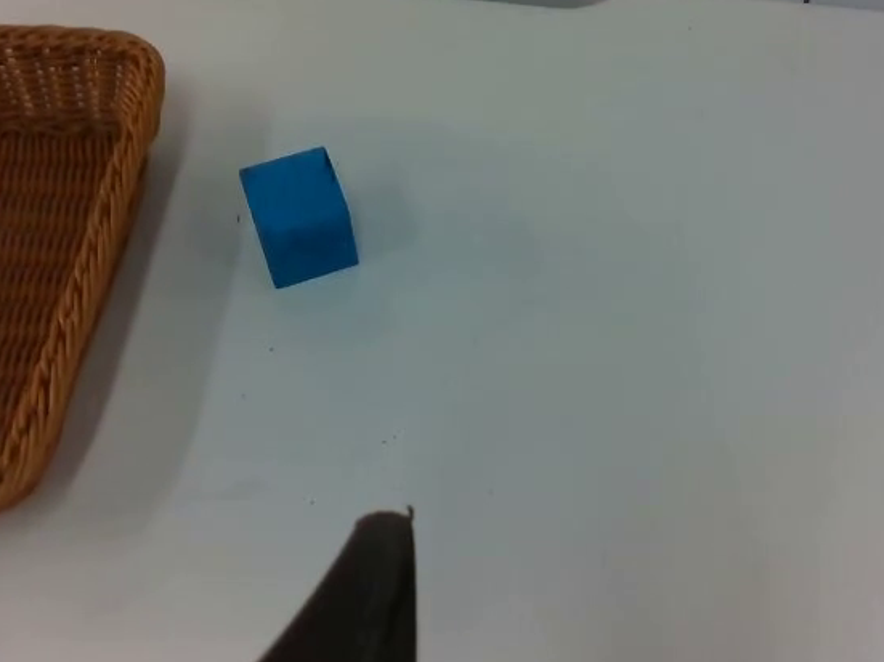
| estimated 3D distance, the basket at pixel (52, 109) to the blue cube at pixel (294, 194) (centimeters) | 18 |
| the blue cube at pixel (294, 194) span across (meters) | 0.05 |
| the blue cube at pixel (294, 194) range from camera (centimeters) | 51 |
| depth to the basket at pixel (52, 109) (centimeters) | 59 |
